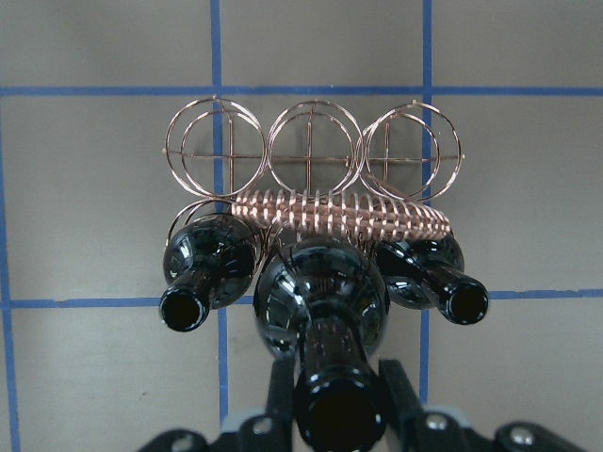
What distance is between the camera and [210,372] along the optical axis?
51.3 cm

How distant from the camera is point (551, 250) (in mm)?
516

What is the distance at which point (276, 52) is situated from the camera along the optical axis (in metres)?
0.484

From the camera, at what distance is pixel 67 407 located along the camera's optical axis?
0.509 m

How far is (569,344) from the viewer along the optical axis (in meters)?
0.528

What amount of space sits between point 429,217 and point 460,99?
1.122 feet

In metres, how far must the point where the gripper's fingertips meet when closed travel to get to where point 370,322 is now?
0.057

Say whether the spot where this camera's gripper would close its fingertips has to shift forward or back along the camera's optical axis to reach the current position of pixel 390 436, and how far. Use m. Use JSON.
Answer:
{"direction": "back", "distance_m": 0.025}

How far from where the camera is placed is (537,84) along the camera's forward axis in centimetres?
49.8

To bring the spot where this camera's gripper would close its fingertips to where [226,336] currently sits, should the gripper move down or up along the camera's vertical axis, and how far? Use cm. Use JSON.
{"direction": "down", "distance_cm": 7.1}

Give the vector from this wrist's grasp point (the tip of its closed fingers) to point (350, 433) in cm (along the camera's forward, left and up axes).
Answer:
(-2.8, -0.2, -0.5)

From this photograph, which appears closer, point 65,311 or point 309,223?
point 309,223

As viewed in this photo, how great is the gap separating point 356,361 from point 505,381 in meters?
0.469

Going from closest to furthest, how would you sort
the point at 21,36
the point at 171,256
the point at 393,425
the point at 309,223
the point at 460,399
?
the point at 393,425 → the point at 309,223 → the point at 171,256 → the point at 21,36 → the point at 460,399

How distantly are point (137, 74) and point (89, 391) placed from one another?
366 mm

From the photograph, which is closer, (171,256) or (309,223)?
(309,223)

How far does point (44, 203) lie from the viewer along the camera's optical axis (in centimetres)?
48.8

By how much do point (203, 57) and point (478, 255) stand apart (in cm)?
38.4

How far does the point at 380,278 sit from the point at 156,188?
13.40 inches

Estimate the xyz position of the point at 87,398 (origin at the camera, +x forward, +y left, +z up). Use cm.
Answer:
(50.9, 25.2, -20.1)

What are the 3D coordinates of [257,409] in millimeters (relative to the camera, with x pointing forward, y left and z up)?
(519, 54, -217)

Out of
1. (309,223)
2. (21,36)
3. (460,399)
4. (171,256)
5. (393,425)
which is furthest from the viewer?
(460,399)

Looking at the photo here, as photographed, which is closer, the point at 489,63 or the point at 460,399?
the point at 489,63

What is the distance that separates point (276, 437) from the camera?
0.353 ft

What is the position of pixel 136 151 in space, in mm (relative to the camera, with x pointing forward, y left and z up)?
(487, 186, 84)

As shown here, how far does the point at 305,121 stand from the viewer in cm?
49.2

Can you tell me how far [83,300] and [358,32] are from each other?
0.433 m
